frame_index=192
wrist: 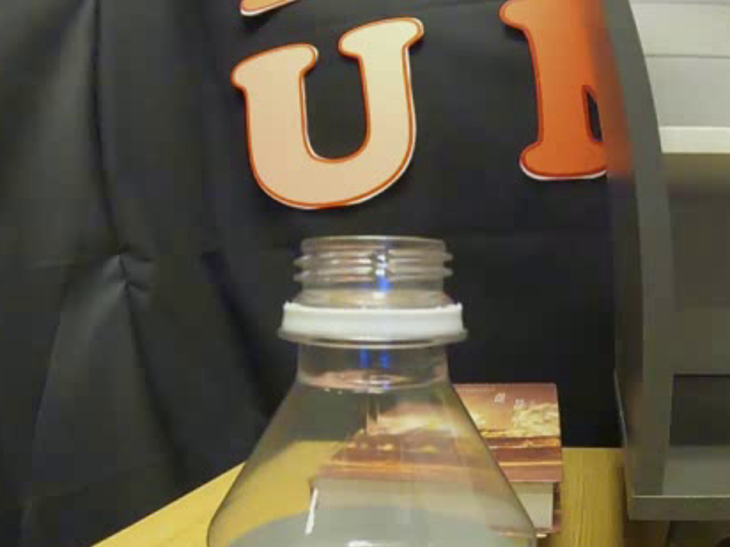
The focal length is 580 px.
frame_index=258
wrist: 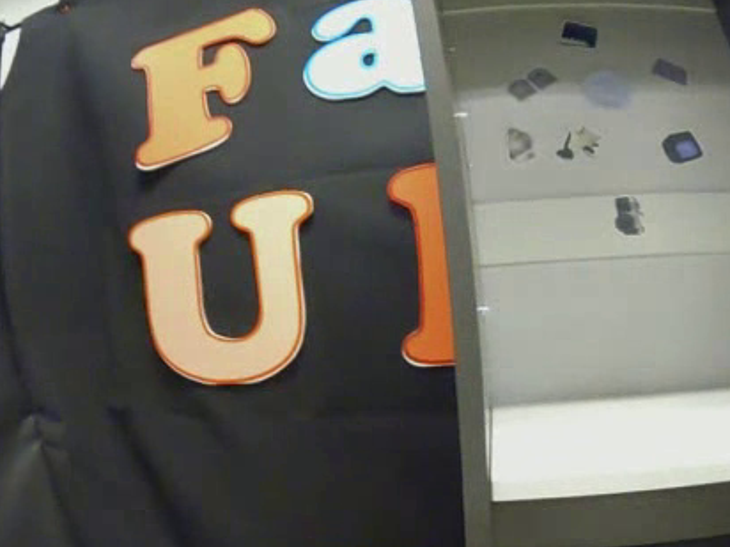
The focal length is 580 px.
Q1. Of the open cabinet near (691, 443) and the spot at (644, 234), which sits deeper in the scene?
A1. spot at (644, 234)

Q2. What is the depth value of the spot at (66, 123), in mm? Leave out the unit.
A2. 968

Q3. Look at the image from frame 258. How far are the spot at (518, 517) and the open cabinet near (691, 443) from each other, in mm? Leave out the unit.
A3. 301

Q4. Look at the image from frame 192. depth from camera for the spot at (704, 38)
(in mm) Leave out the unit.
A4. 480

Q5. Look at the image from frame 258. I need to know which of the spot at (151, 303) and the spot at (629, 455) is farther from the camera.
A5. spot at (151, 303)

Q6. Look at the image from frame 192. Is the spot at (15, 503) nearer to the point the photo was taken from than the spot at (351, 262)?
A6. Nope

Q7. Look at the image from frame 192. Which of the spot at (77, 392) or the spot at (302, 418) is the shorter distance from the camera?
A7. spot at (302, 418)

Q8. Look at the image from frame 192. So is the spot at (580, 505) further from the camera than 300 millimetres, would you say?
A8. Yep

